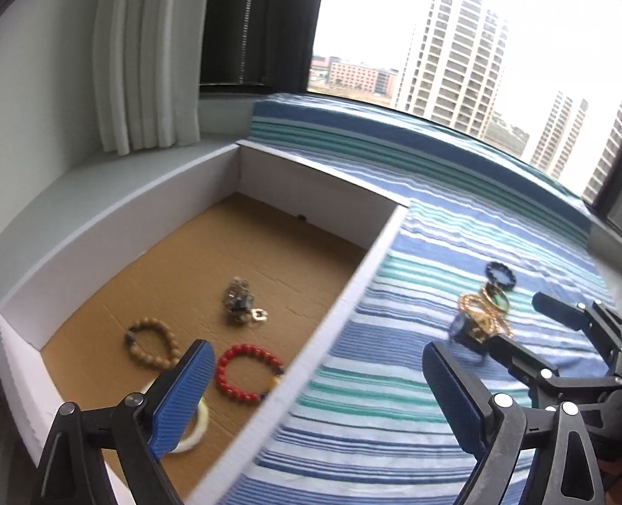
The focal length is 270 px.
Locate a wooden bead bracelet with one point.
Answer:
(151,343)

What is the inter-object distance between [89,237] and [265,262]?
24.6 centimetres

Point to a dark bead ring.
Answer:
(501, 273)

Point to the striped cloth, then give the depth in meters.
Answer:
(407,394), 0.255 meters

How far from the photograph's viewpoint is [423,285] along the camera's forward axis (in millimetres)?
378

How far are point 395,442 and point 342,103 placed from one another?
0.802 meters

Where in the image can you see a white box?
(341, 298)

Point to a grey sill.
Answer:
[78,184]

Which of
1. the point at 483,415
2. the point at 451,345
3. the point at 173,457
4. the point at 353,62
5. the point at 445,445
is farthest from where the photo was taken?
the point at 353,62

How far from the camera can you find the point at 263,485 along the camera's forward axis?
0.561ft

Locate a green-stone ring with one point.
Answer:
(498,299)

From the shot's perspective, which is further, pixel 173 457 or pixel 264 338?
pixel 264 338

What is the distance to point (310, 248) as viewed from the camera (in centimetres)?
40.4

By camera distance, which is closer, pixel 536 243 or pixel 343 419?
pixel 343 419

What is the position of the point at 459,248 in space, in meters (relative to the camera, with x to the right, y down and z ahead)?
(0.284, -0.011, 0.464)

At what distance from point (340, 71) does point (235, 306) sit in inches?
29.82

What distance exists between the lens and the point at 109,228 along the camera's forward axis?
27.8 centimetres

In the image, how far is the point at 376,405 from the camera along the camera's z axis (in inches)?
9.56

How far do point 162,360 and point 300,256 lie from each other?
0.763ft

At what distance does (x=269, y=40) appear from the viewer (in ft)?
2.080

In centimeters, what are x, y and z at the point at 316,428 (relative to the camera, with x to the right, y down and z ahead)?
(0.5, 16.9, 22.2)

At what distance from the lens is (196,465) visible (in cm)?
17.5

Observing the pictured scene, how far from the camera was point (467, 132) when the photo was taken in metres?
0.721
